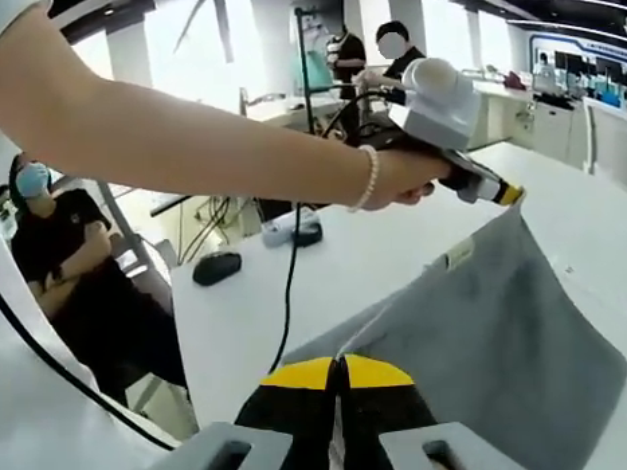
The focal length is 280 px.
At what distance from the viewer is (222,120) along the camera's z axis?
0.560ft

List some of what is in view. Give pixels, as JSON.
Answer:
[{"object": "grey towel", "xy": [516, 320]}, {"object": "black cable", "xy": [287, 300]}]

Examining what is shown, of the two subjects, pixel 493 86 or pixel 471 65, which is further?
pixel 471 65

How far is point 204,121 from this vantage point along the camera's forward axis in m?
0.164

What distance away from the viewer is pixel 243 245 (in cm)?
57.5

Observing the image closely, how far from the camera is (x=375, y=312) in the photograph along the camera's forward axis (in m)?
0.378

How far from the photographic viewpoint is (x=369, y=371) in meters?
0.092

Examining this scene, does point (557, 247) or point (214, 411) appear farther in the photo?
point (557, 247)

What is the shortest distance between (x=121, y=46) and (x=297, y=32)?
11.804 ft

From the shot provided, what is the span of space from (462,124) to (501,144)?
3.039 feet

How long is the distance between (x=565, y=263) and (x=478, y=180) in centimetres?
33.3

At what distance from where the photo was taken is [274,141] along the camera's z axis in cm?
18.4

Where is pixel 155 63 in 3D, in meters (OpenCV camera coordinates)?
(-2.500, -2.620, 3.308)

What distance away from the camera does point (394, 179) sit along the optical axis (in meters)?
0.222

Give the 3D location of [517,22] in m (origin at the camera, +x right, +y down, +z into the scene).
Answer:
(4.445, -4.740, 3.674)

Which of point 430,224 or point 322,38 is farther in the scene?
point 322,38

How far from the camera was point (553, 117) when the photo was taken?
5.486 ft

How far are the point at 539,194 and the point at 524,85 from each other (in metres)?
3.644
